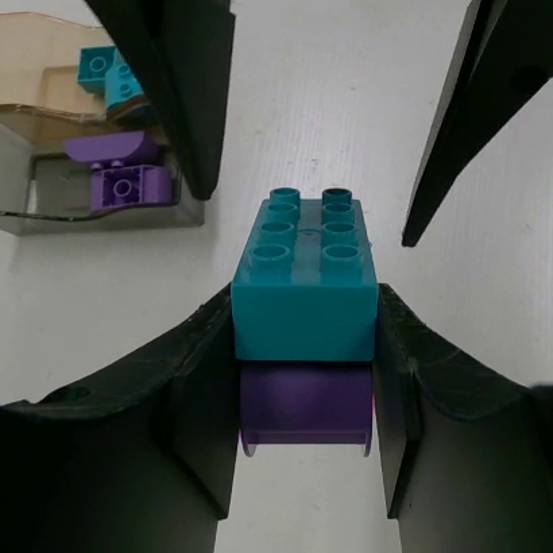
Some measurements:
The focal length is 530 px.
Tell me how far into the scene the purple lego seen at <292, 403> sits, measured from the camera. Use centimetres.
12.5

Width of the teal lego seen at <304, 286> greater than 7 cm? Return a boolean.
False

Checking: how far is the teal lego seen at <304, 286> from the purple lego seen at <292, 403>? Use centimetres.
3.1

